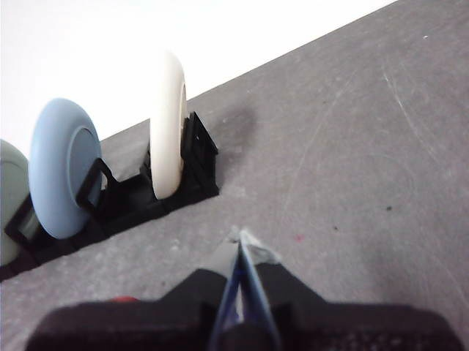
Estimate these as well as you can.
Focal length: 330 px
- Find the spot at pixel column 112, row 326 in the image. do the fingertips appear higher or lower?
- higher
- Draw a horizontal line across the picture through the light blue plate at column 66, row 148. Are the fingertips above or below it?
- below
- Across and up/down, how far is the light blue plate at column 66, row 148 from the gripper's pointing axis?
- 21.8 cm left, 4.8 cm down
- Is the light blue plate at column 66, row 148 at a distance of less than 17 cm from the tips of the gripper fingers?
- no
